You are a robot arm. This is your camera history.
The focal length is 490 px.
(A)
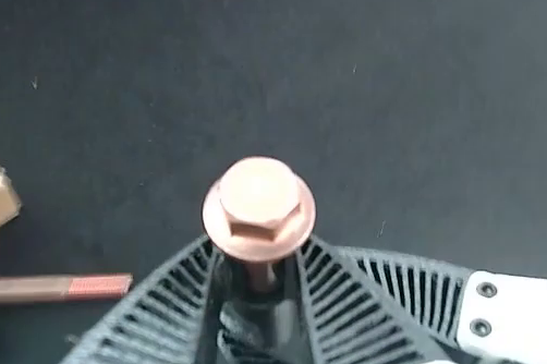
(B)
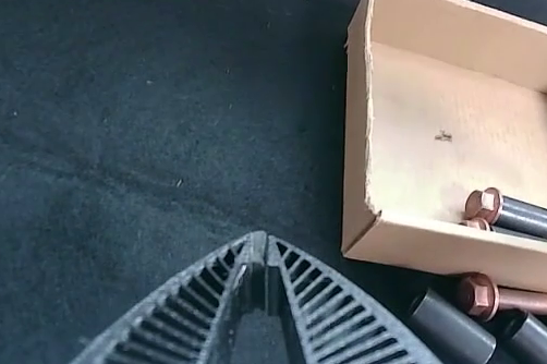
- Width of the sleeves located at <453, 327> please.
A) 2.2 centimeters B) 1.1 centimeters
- A) 2.2 centimeters
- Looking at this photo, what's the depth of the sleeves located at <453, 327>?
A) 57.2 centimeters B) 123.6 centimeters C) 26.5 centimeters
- C) 26.5 centimeters
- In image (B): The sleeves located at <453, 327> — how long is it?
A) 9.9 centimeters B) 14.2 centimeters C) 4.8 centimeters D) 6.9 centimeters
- C) 4.8 centimeters
